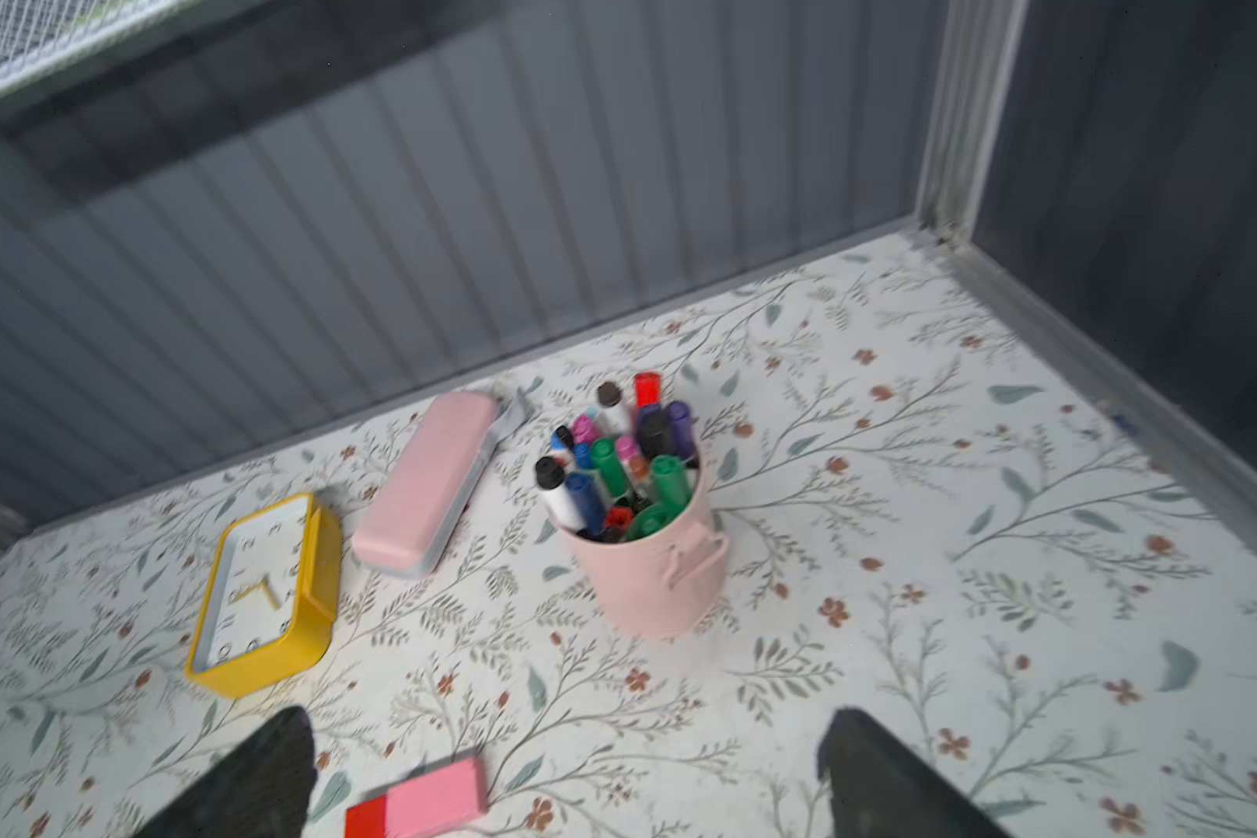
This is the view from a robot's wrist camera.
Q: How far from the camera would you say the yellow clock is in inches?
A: ~17 in
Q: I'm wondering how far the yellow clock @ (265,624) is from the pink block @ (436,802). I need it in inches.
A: ~8 in
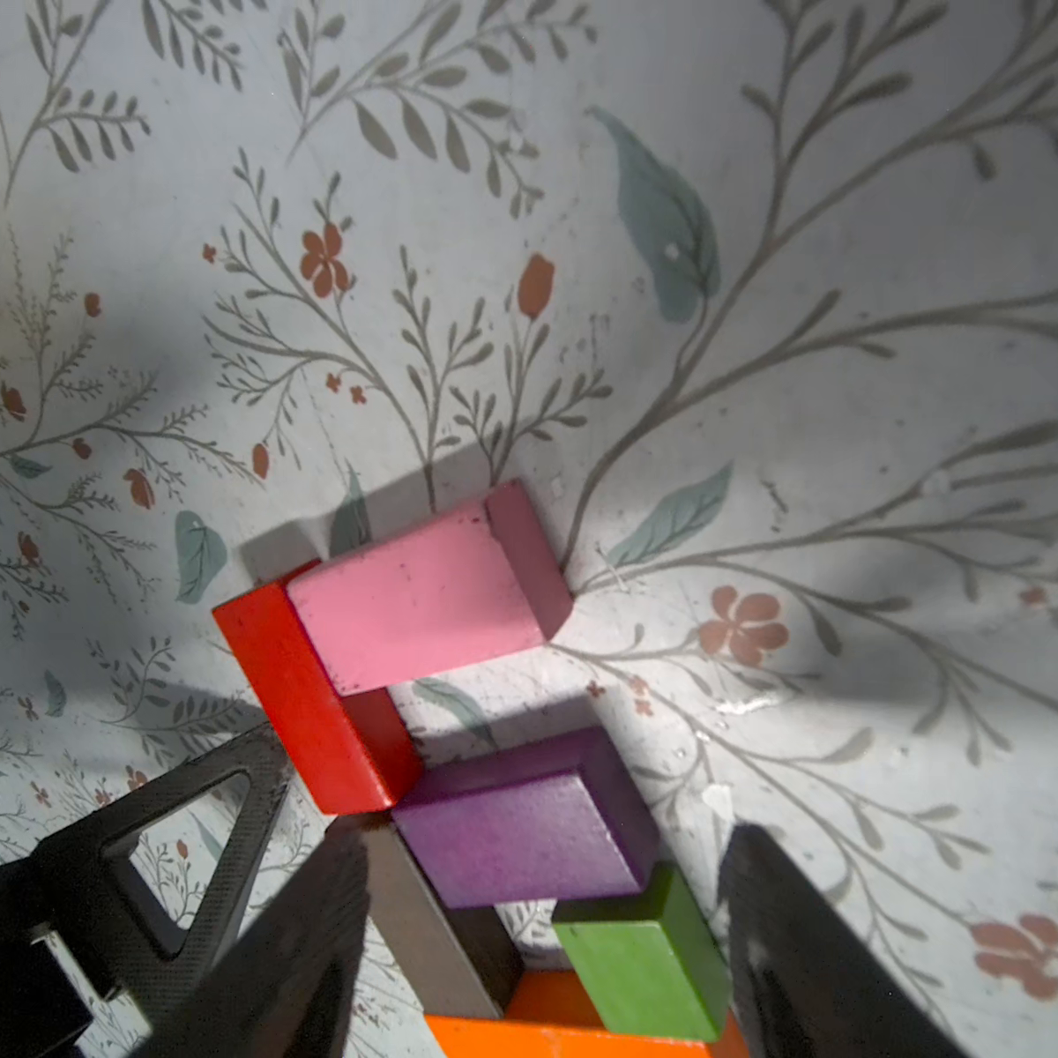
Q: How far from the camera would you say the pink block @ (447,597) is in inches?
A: ~5 in
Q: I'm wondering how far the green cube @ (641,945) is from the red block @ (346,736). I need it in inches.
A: ~3 in
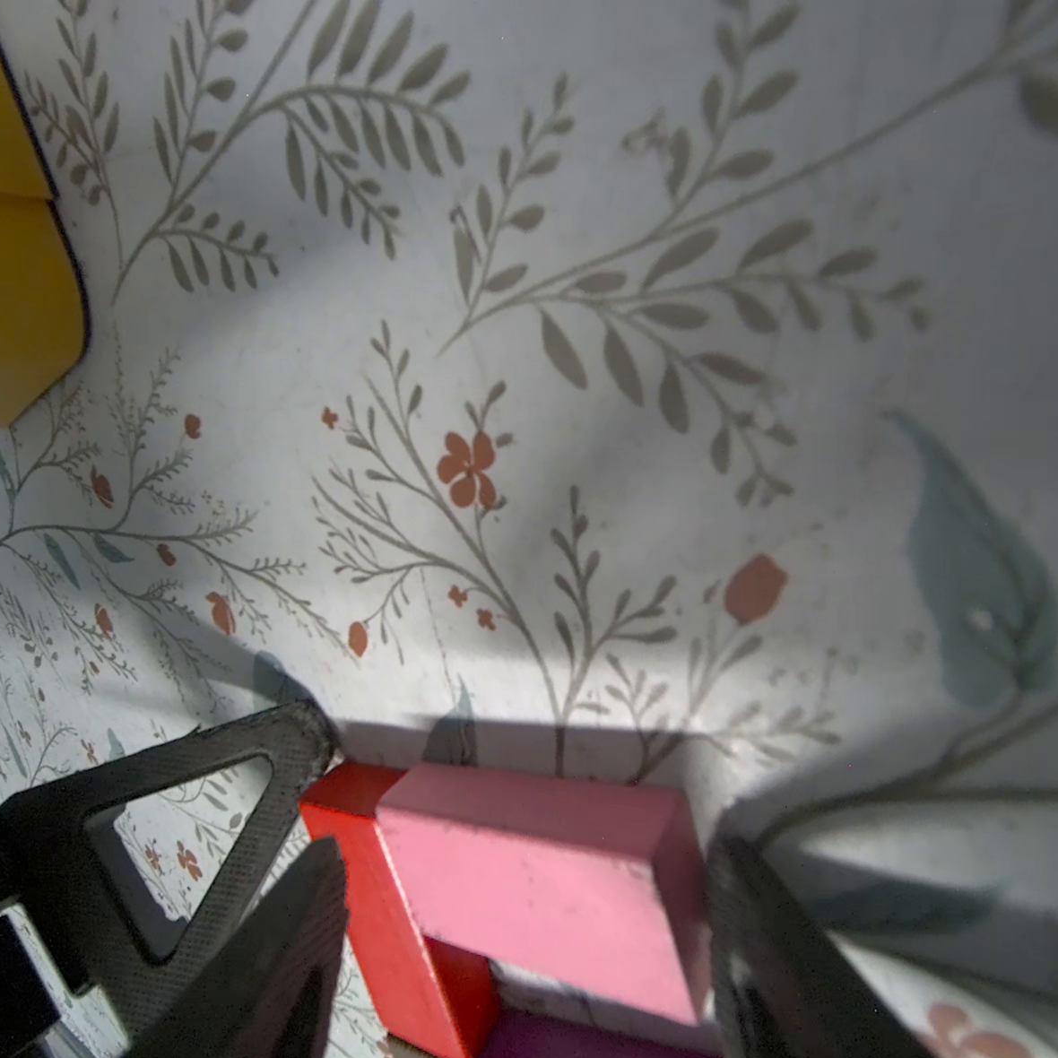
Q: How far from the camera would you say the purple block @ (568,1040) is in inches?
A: ~5 in
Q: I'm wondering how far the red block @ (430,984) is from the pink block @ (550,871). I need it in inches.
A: ~2 in
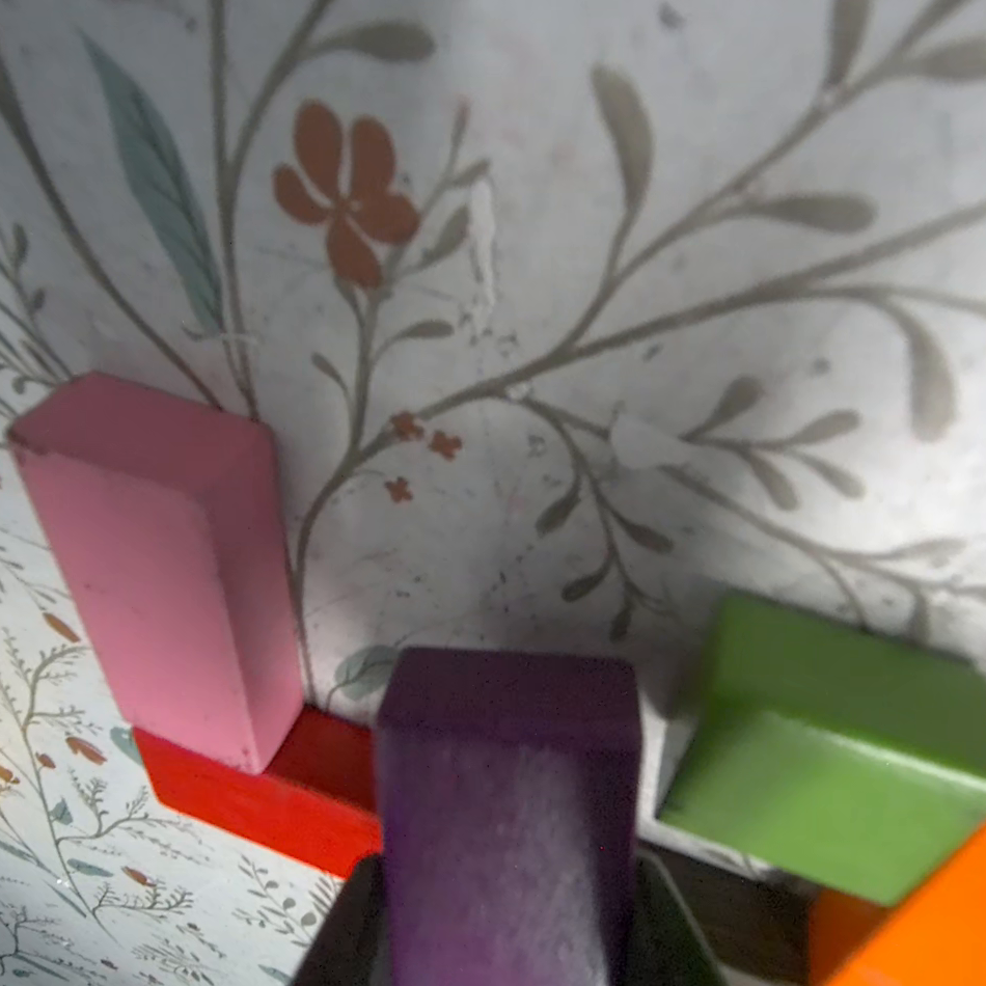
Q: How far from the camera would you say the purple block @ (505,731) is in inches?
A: ~3 in
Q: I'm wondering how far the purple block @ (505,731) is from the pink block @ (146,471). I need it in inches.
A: ~2 in
